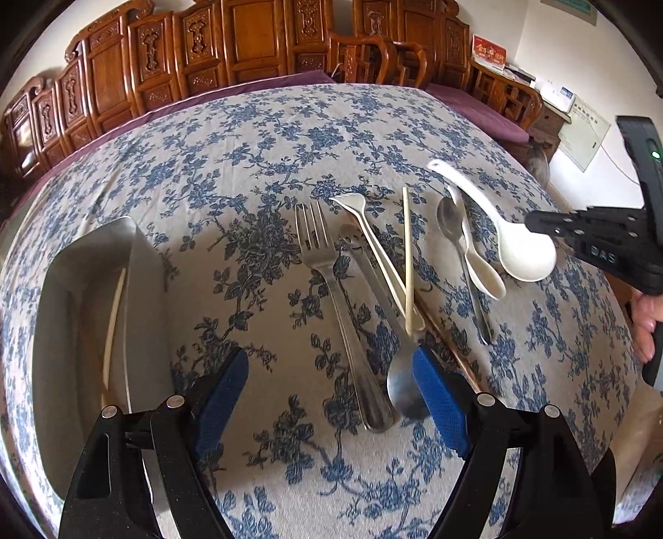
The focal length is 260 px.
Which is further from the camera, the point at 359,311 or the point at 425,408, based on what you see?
the point at 359,311

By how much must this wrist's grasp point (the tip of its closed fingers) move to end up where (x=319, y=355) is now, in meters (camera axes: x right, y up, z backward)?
(-0.007, -0.012, -0.031)

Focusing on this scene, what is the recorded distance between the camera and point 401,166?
0.907ft

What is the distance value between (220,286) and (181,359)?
0.207 feet

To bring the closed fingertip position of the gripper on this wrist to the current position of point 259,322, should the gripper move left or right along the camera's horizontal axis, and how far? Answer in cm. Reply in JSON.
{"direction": "left", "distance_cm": 4.9}

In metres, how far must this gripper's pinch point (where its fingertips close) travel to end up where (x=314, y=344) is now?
0.036

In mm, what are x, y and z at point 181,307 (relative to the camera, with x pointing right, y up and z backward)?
(-115, -19, -172)

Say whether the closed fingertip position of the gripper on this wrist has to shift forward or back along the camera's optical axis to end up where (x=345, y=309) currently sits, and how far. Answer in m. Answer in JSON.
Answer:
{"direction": "forward", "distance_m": 0.048}

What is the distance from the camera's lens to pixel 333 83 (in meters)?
0.752

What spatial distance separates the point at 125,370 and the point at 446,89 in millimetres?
1421

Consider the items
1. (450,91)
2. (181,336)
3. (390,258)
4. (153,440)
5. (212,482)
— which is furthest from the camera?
(450,91)

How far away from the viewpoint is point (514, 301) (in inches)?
7.45

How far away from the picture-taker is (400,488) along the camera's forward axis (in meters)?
0.116

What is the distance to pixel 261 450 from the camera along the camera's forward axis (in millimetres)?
126

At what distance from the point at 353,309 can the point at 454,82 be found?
1541mm

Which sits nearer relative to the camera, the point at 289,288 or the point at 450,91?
the point at 289,288

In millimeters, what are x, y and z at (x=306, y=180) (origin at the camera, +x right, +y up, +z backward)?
(-26, 106, -251)

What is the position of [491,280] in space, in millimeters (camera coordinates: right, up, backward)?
(136, 2, -186)

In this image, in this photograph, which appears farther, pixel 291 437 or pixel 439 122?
pixel 439 122

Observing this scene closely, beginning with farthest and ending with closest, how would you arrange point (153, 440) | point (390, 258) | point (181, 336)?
1. point (390, 258)
2. point (181, 336)
3. point (153, 440)

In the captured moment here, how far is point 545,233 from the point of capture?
15.3 cm

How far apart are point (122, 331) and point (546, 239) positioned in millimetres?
361

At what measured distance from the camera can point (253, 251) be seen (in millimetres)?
201

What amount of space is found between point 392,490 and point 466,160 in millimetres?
399

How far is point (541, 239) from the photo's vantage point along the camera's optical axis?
0.528 ft

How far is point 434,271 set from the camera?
0.200m

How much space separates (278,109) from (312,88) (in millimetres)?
145
